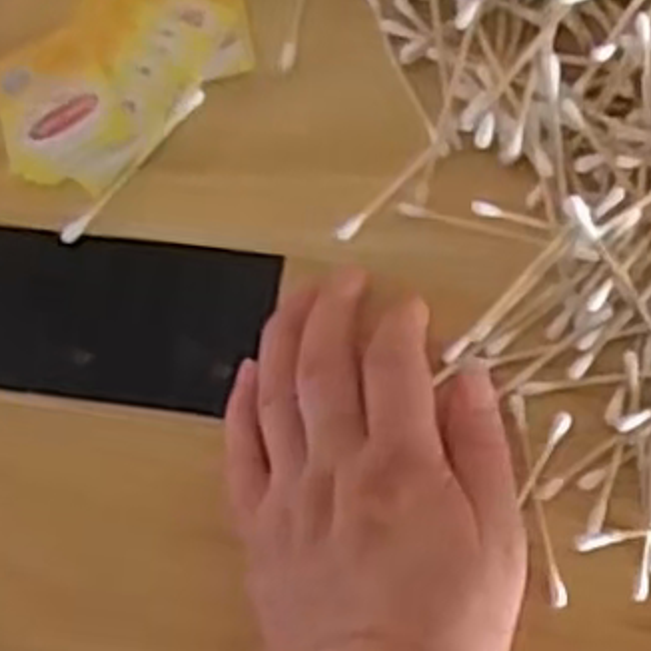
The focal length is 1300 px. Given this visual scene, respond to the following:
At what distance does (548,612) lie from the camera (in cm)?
42.7

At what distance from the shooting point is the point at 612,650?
41.8 centimetres

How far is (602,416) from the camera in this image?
0.439 m

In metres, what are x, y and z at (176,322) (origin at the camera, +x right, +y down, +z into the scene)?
(-0.054, -0.001, 0.474)

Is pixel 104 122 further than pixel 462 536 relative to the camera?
Yes

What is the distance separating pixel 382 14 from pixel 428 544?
0.647ft

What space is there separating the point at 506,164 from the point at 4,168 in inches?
7.25

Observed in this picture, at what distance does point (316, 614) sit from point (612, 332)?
140 mm

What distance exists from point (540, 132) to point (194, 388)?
15.1 cm

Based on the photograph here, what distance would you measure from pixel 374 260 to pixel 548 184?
2.59 inches

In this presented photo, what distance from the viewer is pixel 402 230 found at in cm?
46.4

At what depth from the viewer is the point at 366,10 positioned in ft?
1.570

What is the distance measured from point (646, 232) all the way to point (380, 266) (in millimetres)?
92

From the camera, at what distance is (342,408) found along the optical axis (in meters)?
0.418

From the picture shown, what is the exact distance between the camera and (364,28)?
477mm

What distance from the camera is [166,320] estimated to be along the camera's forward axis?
47.4cm

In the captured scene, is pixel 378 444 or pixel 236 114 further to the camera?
pixel 236 114

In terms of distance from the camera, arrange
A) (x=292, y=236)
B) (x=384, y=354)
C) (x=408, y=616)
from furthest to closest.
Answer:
(x=292, y=236), (x=384, y=354), (x=408, y=616)

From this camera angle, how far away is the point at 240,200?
0.475 metres

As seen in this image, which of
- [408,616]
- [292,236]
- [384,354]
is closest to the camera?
[408,616]

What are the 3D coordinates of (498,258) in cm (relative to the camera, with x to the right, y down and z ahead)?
(6.1, -2.3, 46.0)

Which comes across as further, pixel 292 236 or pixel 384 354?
pixel 292 236

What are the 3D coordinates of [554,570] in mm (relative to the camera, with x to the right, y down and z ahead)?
(77, 83, 432)
